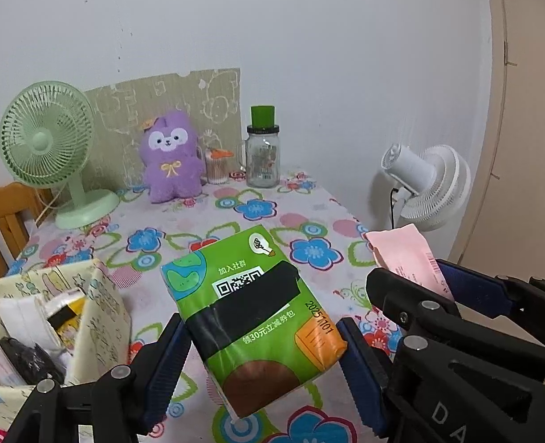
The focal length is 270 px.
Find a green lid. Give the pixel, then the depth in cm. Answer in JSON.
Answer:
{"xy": [262, 116], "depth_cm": 56.0}

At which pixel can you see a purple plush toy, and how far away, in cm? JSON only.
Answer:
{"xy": [171, 156], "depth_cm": 55.6}

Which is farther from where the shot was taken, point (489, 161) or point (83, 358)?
point (489, 161)

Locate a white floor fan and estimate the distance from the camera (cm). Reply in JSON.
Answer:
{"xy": [428, 185], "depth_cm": 71.4}

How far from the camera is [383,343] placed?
26.3cm

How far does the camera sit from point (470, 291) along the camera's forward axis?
0.112 meters

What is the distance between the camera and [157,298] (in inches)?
12.70

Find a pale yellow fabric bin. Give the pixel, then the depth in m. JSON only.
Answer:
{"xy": [35, 329], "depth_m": 0.194}

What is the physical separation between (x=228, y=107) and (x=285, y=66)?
0.190m

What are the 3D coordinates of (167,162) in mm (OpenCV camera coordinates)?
(-225, -131, 553)

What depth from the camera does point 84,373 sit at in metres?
0.133

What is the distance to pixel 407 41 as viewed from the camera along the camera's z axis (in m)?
0.676

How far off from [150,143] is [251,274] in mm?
554

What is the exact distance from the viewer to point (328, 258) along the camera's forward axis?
40.0 cm

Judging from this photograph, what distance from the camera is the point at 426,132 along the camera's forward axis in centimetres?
86.4

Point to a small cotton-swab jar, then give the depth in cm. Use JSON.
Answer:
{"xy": [216, 164], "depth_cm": 63.0}

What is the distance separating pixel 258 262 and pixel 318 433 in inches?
7.01

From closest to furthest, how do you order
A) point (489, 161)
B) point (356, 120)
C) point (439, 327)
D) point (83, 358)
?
1. point (439, 327)
2. point (83, 358)
3. point (356, 120)
4. point (489, 161)

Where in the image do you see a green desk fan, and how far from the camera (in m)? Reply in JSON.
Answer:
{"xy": [47, 145], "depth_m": 0.355}

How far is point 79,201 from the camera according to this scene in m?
0.516

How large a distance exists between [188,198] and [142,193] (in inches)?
5.72

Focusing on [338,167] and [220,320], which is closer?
[220,320]

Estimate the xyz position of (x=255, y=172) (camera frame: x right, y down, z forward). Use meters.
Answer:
(-0.037, -0.110, 0.612)
